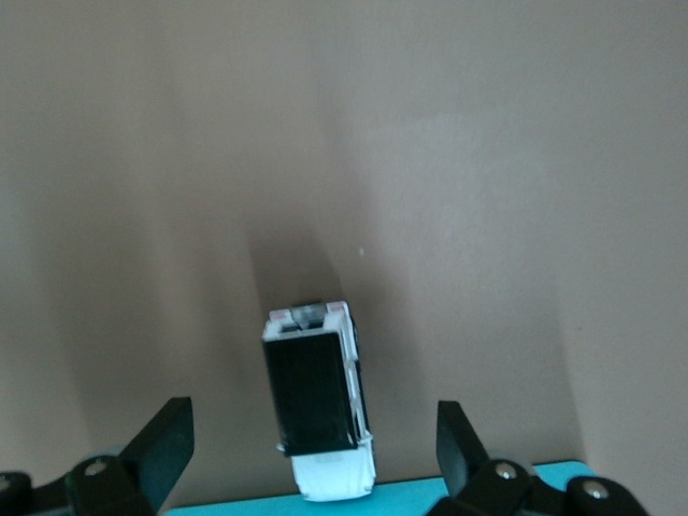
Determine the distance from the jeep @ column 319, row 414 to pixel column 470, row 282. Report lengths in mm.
About 125 millimeters

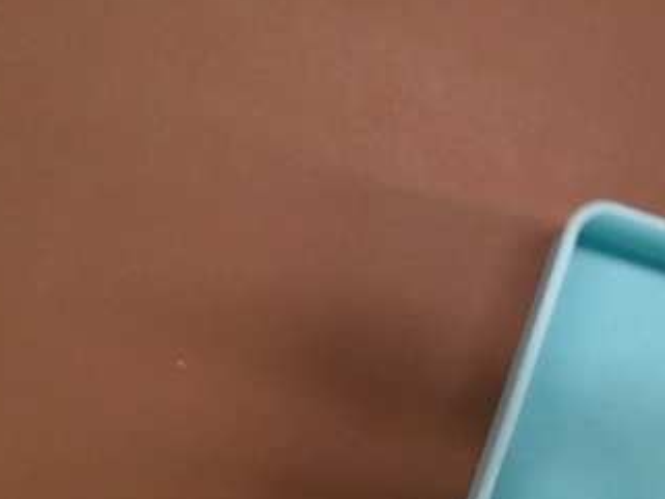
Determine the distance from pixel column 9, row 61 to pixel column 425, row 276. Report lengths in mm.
About 231 millimeters

